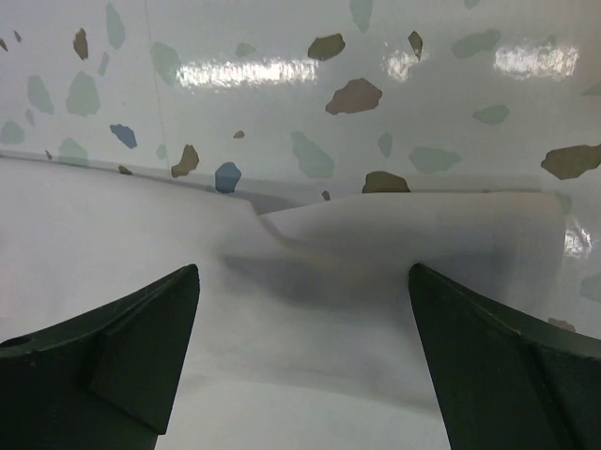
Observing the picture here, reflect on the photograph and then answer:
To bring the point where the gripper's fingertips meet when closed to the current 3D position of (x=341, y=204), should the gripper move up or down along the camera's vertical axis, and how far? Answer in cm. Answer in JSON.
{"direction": "up", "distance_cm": 2.8}

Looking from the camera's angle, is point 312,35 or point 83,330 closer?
point 83,330

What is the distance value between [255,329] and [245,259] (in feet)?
0.13

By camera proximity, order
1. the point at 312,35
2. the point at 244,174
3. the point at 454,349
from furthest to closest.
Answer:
the point at 244,174 → the point at 312,35 → the point at 454,349

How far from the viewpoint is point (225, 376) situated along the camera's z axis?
0.21m

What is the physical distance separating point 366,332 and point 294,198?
0.07 meters

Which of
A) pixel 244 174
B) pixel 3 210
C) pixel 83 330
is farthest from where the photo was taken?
pixel 3 210

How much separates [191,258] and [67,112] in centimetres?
9.4

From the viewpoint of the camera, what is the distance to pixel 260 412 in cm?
20.9

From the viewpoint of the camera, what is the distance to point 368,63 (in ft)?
0.43

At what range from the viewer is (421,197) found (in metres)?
0.14

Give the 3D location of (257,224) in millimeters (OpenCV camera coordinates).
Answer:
(-22, -3, 162)

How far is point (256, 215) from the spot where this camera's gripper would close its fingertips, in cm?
3.5

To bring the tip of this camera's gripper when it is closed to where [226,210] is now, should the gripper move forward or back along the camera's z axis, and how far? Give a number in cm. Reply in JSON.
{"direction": "forward", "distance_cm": 2.0}

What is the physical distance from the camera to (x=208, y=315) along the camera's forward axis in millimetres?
196

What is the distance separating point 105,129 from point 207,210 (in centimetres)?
6.4

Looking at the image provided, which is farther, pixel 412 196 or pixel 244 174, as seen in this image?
pixel 244 174

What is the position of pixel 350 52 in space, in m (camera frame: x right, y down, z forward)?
(0.015, -0.064, 0.130)

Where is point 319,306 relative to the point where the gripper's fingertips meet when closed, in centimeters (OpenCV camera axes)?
(0.7, 1.7, 2.2)

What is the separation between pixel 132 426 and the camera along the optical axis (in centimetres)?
9.4

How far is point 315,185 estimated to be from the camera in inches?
5.97

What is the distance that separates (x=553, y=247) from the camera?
130 millimetres

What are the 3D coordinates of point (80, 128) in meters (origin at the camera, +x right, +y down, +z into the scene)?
(-0.113, -0.051, 0.182)

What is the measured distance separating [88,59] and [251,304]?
0.14 meters

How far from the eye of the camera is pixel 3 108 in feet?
0.64

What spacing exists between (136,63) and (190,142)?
0.134 ft

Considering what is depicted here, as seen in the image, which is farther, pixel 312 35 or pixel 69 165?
pixel 69 165
